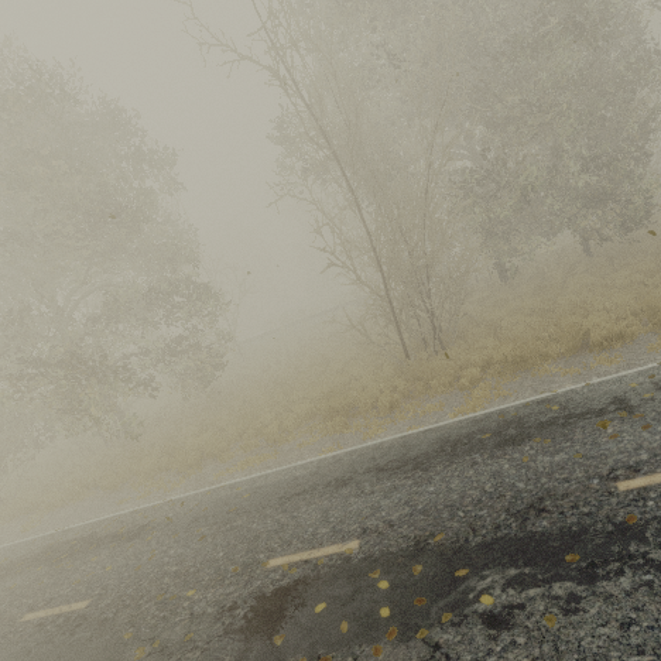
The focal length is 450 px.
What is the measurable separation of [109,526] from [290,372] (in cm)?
1141

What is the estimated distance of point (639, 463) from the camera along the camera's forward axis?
17.7ft

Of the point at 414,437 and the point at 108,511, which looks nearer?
the point at 414,437

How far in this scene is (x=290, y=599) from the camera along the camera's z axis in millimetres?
5694

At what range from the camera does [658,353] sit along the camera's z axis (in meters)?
8.69

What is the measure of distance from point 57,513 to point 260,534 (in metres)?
10.5

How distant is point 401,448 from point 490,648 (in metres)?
4.94

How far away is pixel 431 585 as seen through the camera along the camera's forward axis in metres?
4.91

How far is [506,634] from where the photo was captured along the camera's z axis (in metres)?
3.95

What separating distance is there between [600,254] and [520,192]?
748cm

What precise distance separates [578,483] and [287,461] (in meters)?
7.19

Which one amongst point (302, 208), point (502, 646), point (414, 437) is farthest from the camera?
point (302, 208)

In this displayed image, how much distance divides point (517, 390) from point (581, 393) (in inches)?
70.6

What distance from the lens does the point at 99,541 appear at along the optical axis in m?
10.4

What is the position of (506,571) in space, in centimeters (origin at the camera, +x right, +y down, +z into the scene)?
(194, 266, 465)

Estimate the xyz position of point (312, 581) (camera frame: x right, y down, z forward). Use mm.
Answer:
(-219, 3357, 5854)

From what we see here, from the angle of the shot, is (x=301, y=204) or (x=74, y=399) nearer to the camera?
(x=74, y=399)

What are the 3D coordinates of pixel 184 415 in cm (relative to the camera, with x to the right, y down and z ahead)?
(-627, 381, 2013)

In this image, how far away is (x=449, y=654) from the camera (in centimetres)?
401

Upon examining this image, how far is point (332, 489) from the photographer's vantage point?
8209 millimetres

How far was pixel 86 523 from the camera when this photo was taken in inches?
479

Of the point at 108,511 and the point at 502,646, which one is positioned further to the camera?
the point at 108,511

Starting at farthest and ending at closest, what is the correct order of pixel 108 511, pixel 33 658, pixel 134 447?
pixel 134 447 → pixel 108 511 → pixel 33 658
